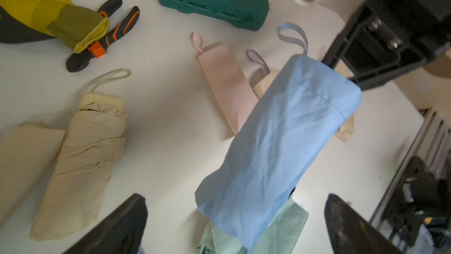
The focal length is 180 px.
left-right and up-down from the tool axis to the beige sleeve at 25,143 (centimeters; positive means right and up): (-26.0, -5.8)
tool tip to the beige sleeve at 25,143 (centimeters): 29.1
